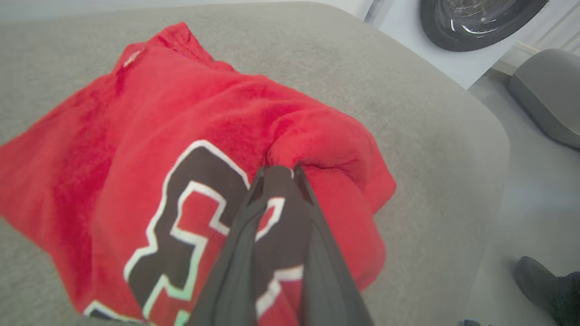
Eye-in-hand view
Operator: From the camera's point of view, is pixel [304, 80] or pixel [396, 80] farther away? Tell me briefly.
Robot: Pixel [396, 80] is deeper.
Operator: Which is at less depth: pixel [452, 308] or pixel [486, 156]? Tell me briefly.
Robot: It looks like pixel [452, 308] is nearer.
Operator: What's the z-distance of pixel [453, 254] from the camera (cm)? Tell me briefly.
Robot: Approximately 17.4 centimetres.
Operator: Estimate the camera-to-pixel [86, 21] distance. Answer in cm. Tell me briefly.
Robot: 20.9 centimetres, roughly.
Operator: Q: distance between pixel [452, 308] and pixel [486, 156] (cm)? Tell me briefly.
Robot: Estimated: 19.4 centimetres.
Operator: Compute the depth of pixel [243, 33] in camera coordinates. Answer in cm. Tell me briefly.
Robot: That's 26.2 centimetres.
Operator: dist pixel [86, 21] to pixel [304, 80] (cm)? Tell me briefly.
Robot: Estimated: 22.5 centimetres.
